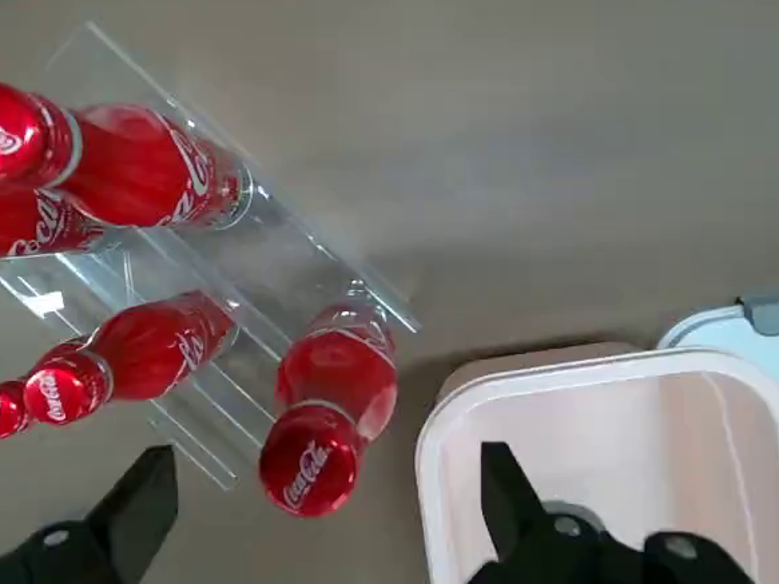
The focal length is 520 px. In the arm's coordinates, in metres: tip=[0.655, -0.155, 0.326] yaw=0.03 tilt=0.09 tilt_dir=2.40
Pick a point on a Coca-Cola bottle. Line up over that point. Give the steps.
Coca-Cola bottle: pixel (329, 410)
Spot straight below the gripper: (332, 446)
Gap right in the picture ≈ -0.001 m
Gap up in the picture ≈ 0.011 m
Picture right, in the arm's axes = (cos(yaw), sin(yaw)) = (cos(0.03), sin(0.03)) = (1.000, 0.030)
Picture up, in the arm's axes = (-sin(yaw), cos(yaw)) = (-0.030, 1.000)
Move = gap right × picture right + gap up × picture up = -0.001 × (1.000, 0.030) + 0.011 × (-0.030, 1.000) = (-0.001, 0.011) m
Goal = tip + move = (0.655, -0.155) + (-0.001, 0.011) = (0.654, -0.144) m
Length of the move = √((-0.001)² + 0.011²) = 0.011 m
Lined up before moving (within 0.02 m)? 0.011 < 0.02, so yes
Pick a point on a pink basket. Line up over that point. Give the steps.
Pink basket: pixel (600, 479)
Spot straight below the gripper: (332, 446)
Gap right in the picture ≈ 0.201 m
Gap up in the picture ≈ -0.157 m
Picture right, in the arm's axes = (cos(yaw), sin(yaw)) = (cos(0.03), sin(0.03)) = (1.000, 0.030)
Picture up, in the arm's axes = (-sin(yaw), cos(yaw)) = (-0.030, 1.000)
Move = gap right × picture right + gap up × picture up = 0.201 × (1.000, 0.030) + (-0.157) × (-0.030, 1.000) = (0.206, -0.151) m
Goal = tip + move = (0.655, -0.155) + (0.206, -0.151) = (0.861, -0.306) m
Length of the move = √(0.206² + (-0.151)²) = 0.255 m
Lined up before moving (within 0.02 m)? 0.255 ≥ 0.02, so no
